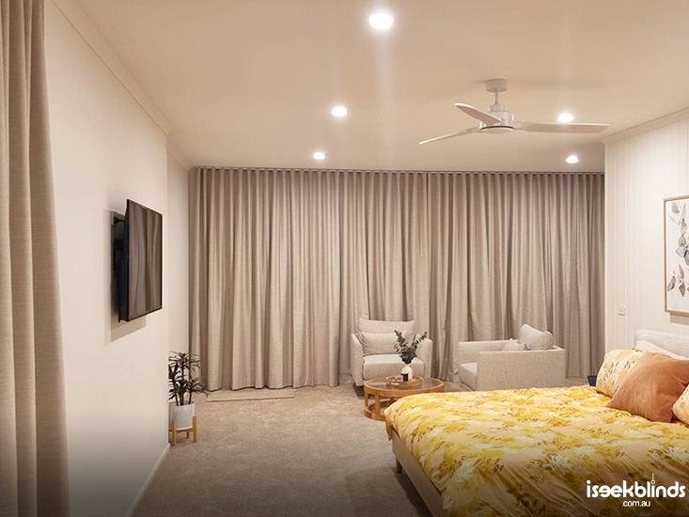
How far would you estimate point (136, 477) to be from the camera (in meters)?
3.66

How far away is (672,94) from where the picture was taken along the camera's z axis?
388 centimetres

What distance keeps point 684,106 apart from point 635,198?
36.1 inches

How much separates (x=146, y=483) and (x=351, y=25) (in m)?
3.22

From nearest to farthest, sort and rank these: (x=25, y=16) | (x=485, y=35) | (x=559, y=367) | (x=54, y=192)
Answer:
1. (x=25, y=16)
2. (x=54, y=192)
3. (x=485, y=35)
4. (x=559, y=367)

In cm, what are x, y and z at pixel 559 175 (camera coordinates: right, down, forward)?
(282, -109, 752)

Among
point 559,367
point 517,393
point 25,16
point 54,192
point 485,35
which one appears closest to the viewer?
point 25,16

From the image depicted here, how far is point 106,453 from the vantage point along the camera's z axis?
2.98 m

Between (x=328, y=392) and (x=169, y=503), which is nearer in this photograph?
(x=169, y=503)

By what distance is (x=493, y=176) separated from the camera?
7.47m

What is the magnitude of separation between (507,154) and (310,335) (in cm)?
317

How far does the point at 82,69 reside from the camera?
2.66 metres

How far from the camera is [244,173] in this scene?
7.07 metres

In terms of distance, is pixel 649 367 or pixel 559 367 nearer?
pixel 649 367

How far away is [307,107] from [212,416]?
3.27 metres

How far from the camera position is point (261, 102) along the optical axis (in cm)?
404

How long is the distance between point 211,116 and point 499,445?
310 centimetres

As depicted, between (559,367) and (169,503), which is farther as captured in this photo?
(559,367)

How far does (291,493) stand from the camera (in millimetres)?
3848

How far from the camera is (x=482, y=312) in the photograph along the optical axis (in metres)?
7.35

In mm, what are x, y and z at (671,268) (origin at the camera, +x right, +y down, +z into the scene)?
(2522, 76, 4432)

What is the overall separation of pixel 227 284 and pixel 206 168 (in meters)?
1.42

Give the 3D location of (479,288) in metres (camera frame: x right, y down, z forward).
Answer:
(1.74, 0.38, 7.40)
